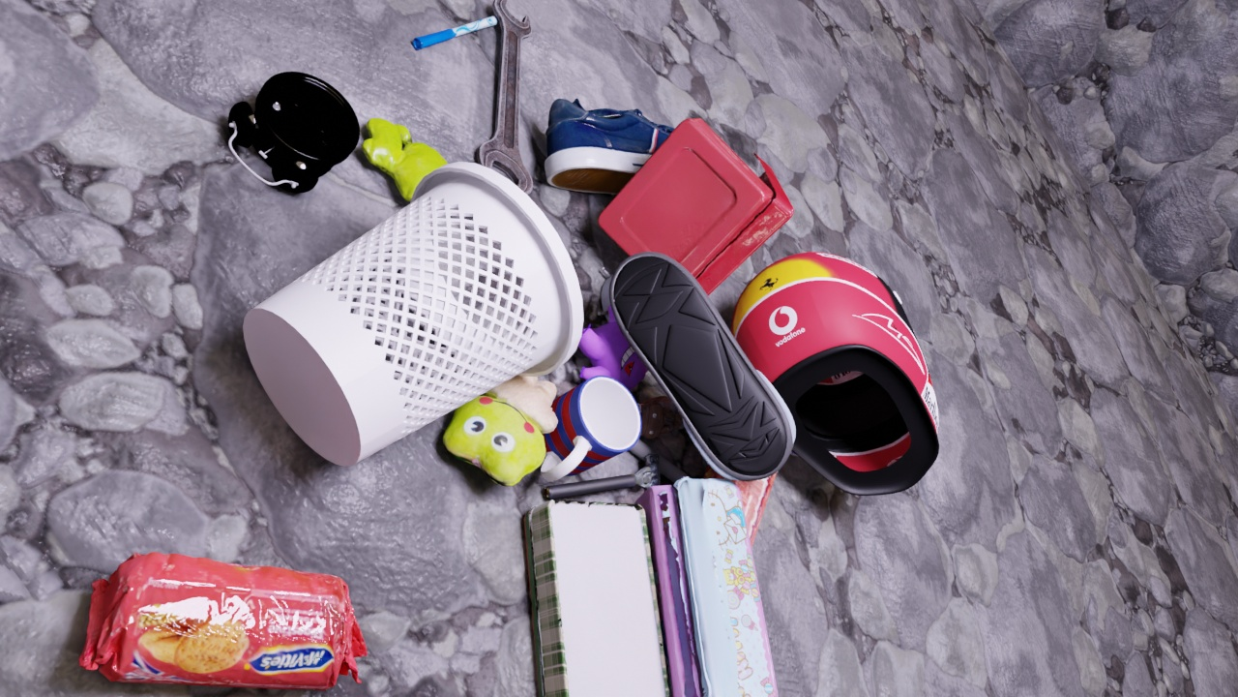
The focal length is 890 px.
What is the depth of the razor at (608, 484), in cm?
86.0
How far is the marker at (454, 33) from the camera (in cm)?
98.9
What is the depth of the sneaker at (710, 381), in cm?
91.6
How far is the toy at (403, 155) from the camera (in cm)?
85.2
